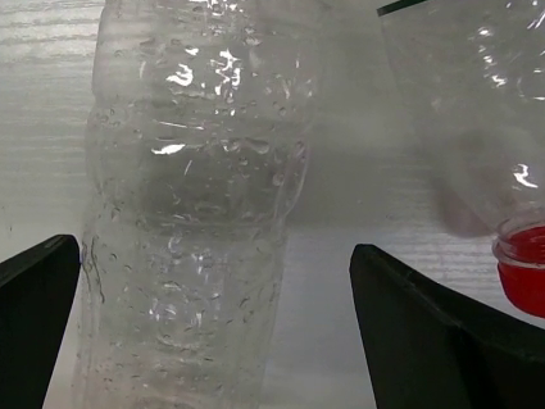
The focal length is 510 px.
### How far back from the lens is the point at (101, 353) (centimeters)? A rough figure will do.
18 centimeters

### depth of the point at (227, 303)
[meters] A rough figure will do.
0.18 meters

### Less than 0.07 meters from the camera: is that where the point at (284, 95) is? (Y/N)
N

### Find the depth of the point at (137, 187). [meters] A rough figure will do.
0.16 meters

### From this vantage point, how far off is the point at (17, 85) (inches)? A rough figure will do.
7 inches

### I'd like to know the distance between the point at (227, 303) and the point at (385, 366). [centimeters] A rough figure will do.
7 centimeters

